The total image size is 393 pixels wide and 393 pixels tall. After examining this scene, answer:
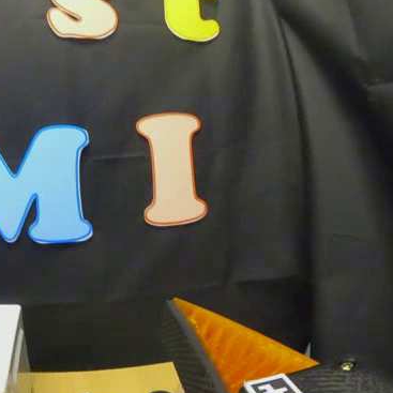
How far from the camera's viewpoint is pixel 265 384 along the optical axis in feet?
0.273

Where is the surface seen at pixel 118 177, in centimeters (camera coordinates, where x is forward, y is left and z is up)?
(75.6, 17.6, 4.9)

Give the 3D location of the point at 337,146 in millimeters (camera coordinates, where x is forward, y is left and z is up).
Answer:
(752, -342, 116)

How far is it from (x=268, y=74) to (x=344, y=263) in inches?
22.68

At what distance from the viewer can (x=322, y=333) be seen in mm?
733

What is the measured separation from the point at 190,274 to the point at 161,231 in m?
0.151

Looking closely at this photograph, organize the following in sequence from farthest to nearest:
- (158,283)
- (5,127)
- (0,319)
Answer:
1. (158,283)
2. (5,127)
3. (0,319)

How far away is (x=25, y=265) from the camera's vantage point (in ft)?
2.210

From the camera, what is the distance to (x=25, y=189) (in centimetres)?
66.7

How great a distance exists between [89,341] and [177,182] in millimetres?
488

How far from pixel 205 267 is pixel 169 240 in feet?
0.419

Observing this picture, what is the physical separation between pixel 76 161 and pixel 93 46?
12.84 inches

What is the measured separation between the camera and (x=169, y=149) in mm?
802

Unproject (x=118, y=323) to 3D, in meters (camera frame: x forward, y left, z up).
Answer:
(0.771, 0.167, -0.357)

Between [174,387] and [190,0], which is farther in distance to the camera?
[190,0]

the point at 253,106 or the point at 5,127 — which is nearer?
the point at 5,127

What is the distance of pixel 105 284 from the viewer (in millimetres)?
754

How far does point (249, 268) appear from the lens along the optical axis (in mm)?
868

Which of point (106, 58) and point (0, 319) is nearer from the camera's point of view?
point (0, 319)

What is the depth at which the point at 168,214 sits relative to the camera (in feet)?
2.647

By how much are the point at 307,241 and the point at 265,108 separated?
0.396m

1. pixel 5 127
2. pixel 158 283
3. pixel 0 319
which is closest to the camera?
pixel 0 319

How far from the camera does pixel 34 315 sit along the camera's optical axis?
0.686 metres
